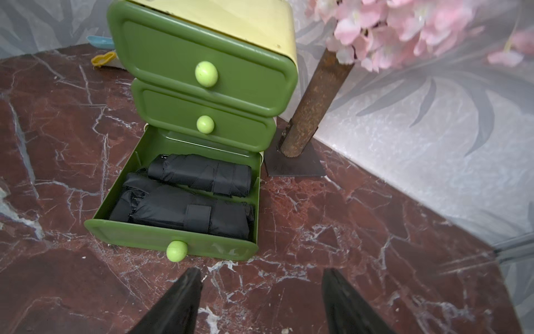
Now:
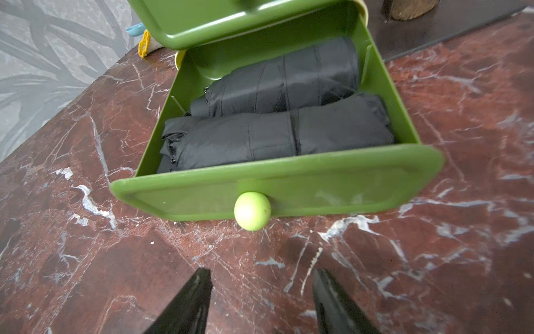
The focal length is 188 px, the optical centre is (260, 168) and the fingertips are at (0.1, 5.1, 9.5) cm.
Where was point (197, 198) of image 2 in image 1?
[142, 237]
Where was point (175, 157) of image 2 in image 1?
[136, 207]
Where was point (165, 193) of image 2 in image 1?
[121, 231]
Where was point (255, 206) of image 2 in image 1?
[180, 249]
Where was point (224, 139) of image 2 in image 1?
[172, 208]
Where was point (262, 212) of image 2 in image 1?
[183, 253]
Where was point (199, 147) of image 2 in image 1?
[156, 208]
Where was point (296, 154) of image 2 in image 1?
[208, 228]
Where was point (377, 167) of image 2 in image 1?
[240, 245]
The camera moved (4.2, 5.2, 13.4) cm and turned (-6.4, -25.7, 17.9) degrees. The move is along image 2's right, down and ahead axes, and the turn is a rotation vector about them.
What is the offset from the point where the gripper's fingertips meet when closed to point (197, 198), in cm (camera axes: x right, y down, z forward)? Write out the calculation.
In image 1: (142, 237)
Lens distortion: small
With the camera's turn undone = (142, 237) rotated by (6.4, 25.7, -17.9) degrees = (258, 222)
Shift in x = 258 - 197 = 61 px
Pixels from centre = 258 - 260 = -2 px
Depth = (focal length * move right - pixels from centre * move ahead) / shift = (188 * 4.2 - (-2) * 13.4) / 61 = (789.6 - (-26.8)) / 61 = 816.4 / 61 = 13.4 cm
Right of the camera = (x - centre x) * depth / focal length = (197 - 260) * 13.4 / 188 = -4.5 cm
Down from the camera = (y - centre y) * depth / focal length = (198 - 168) * 13.4 / 188 = 2.1 cm
Offset = (right, down, depth) - fingertips = (-4.5, 2.1, 13.4) - (0.1, 5.1, 9.5) = (-4.6, -3.0, 3.9) cm
Would the fingertips close on that exact spot? no
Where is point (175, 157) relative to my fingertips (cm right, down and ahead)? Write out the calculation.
In image 1: (136, 207)
Lens distortion: small
With the camera's turn undone = (136, 207) rotated by (6.4, 25.7, -17.9) degrees = (246, 200)
Shift in x = 246 - 175 = 71 px
Pixels from centre = 246 - 260 = -14 px
Depth = (focal length * move right - pixels from centre * move ahead) / shift = (188 * 4.2 - (-14) * 13.4) / 71 = (789.6 - (-187.6)) / 71 = 977.2 / 71 = 13.8 cm
Right of the camera = (x - centre x) * depth / focal length = (175 - 260) * 13.8 / 188 = -6.2 cm
Down from the camera = (y - centre y) * depth / focal length = (157 - 168) * 13.8 / 188 = -0.8 cm
Offset = (right, down, depth) - fingertips = (-6.2, -0.8, 13.8) - (0.1, 5.1, 9.5) = (-6.3, -5.9, 4.3) cm
Would the fingertips close on that exact spot? no
